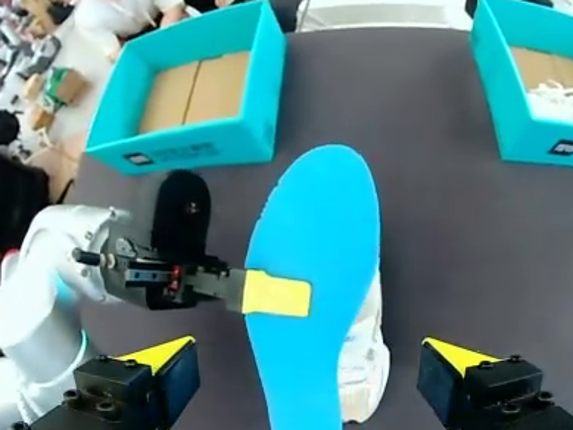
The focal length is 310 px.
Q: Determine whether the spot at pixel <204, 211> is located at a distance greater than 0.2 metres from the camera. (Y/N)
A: Y
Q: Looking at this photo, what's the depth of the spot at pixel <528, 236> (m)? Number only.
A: 0.393
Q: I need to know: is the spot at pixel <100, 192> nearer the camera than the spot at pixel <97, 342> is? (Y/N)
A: N
